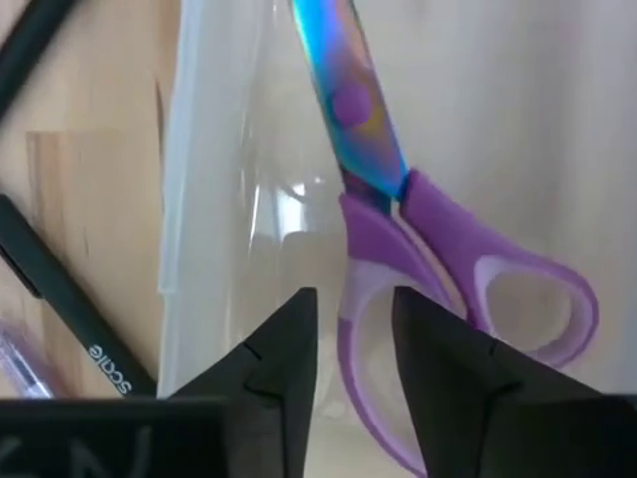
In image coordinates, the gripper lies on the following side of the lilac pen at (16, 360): right.
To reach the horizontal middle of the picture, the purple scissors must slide left.
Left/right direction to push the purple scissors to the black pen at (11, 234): left.
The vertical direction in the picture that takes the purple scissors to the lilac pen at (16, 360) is down.
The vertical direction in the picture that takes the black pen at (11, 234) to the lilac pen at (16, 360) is down.
